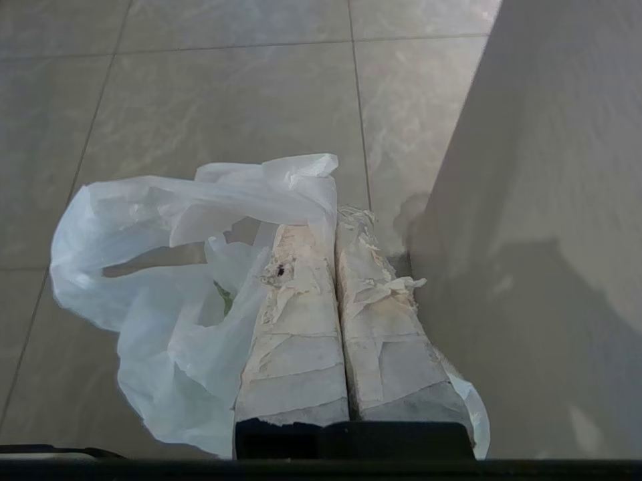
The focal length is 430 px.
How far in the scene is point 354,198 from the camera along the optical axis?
84.4cm

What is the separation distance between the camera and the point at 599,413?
0.26 meters

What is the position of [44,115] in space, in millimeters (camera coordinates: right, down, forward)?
(-643, -292, 955)

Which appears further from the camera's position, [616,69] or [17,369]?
[17,369]

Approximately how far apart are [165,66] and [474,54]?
74.6cm

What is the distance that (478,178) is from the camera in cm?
43.4

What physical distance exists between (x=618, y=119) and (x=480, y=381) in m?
0.30

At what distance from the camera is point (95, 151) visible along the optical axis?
89.9cm

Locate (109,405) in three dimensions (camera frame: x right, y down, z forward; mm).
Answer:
(-329, 257, 645)

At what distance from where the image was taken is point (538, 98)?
0.31 m

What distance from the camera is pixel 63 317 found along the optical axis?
71.9cm

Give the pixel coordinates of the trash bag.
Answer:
[161,280]

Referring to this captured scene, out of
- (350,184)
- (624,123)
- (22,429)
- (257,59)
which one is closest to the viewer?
(624,123)

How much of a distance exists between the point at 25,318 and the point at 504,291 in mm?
753

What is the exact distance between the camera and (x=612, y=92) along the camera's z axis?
0.24 meters

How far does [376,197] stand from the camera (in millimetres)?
842

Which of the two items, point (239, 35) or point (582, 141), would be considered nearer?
point (582, 141)

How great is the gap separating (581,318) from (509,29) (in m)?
0.23
